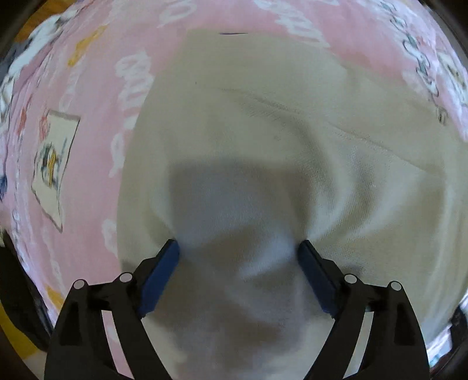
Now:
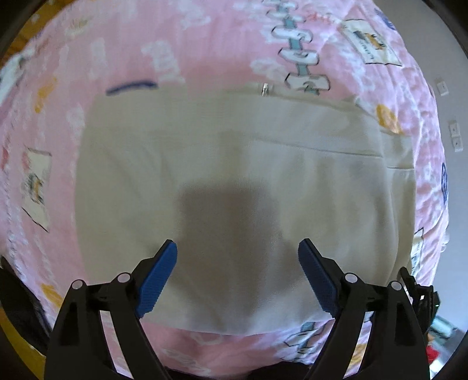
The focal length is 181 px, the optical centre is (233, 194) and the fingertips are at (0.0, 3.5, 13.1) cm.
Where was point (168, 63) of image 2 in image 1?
[306, 30]
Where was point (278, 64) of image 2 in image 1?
[421, 86]
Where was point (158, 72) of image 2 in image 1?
[291, 33]
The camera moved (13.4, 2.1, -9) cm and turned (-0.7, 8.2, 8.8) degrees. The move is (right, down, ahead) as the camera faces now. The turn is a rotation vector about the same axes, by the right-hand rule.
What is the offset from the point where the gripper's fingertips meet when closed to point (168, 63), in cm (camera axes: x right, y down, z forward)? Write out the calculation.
Match in image 1: (306, 30)
Lens distortion: too large to triangulate
Estimated depth ≈ 21.0 cm
Right of the camera ≈ -10.0 cm
Down from the camera ≈ -20.3 cm
From the fingertips = (right, down, depth) - fingertips = (-10.0, -20.3, 21.0) - (0.0, 3.5, 13.1) = (-10.0, -23.8, 7.9) cm
Between the fingers? no
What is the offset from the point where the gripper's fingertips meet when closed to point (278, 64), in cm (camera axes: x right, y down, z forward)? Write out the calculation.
Match in image 1: (421, 86)
Lens distortion: too large to triangulate
Estimated depth ≈ 21.6 cm
Right of the camera ≈ 6.9 cm
Down from the camera ≈ -19.9 cm
From the fingertips = (right, down, depth) - fingertips = (6.9, -19.9, 21.6) - (0.0, 3.5, 13.1) = (6.9, -23.4, 8.5) cm
Between the fingers? no
